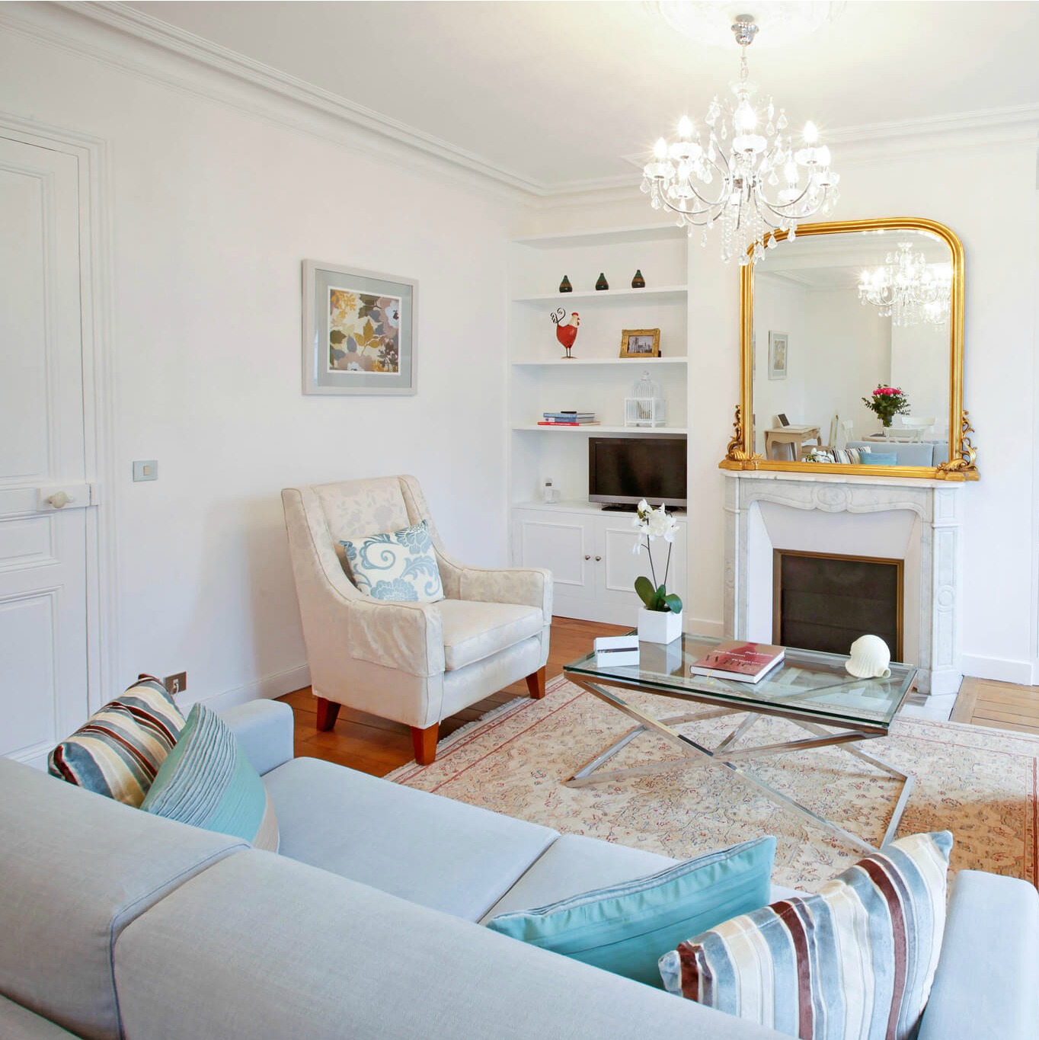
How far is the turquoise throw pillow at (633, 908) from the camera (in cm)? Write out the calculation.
Endpoints: (488, 928), (775, 841)
Physical size ~ 37.1 cm
Size in pixels = sqrt((775 - 488)**2 + (928 - 841)**2) = 300 px
Focal length ~ 880 px
Distance from the camera = focal length * physical size / size in pixels = 880 * 37.1 / 300 = 108.8 cm
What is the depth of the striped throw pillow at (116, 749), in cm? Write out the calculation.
Endpoints: (152, 676), (89, 791)
Physical size ~ 22.6 cm
Size in pixels = sqrt((152 - 89)**2 + (791 - 676)**2) = 131 px
Distance from the camera = focal length * physical size / size in pixels = 880 * 22.6 / 131 = 151.8 cm
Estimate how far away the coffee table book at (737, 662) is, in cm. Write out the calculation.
Endpoints: (691, 672), (784, 648)
Physical size ~ 32.4 cm
Size in pixels = sqrt((784 - 691)**2 + (672 - 648)**2) = 96 px
Distance from the camera = focal length * physical size / size in pixels = 880 * 32.4 / 96 = 297.0 cm
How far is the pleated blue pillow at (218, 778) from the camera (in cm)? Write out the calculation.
Endpoints: (140, 805), (278, 849)
Physical size ~ 25.1 cm
Size in pixels = sqrt((278 - 140)**2 + (849 - 805)**2) = 145 px
Distance from the camera = focal length * physical size / size in pixels = 880 * 25.1 / 145 = 152.3 cm
